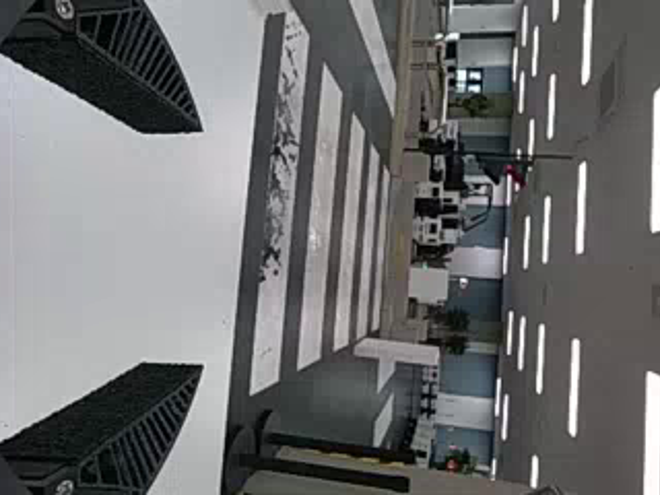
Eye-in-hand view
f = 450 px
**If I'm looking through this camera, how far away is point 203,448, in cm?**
57.8

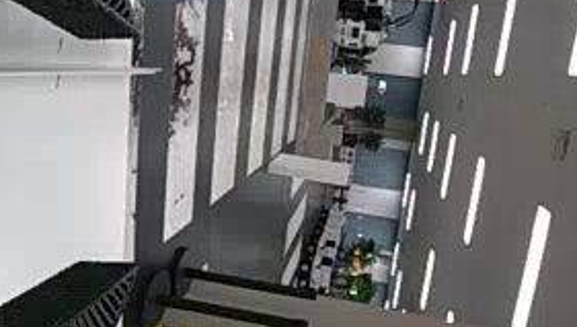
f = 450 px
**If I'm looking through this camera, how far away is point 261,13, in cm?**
387.3

